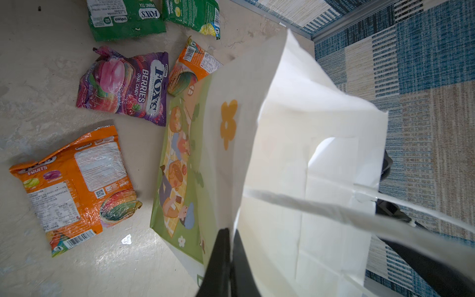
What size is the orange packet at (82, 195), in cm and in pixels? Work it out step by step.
Physical size: about 13.8 cm
Edges: (61, 147), (99, 232)
Apparent size = sqrt((99 - 61)^2 + (232 - 147)^2) = 93 px
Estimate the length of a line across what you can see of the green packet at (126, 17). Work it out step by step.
Physical size: about 12.5 cm
Edges: (88, 21), (160, 15)
Apparent size = sqrt((160 - 88)^2 + (21 - 15)^2) = 72 px
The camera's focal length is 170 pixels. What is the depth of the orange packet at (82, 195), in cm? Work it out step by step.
Depth = focal length * physical size / apparent size = 170 * 13.8 / 93 = 25.2 cm
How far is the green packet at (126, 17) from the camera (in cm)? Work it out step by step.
Depth = focal length * physical size / apparent size = 170 * 12.5 / 72 = 29.5 cm
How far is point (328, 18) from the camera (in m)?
0.641
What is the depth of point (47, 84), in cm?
26.0
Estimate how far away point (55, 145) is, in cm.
26.3
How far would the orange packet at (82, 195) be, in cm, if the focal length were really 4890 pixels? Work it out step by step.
Depth = focal length * physical size / apparent size = 4890 * 13.8 / 93 = 725.6 cm
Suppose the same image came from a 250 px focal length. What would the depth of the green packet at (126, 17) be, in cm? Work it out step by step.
Depth = focal length * physical size / apparent size = 250 * 12.5 / 72 = 43.4 cm
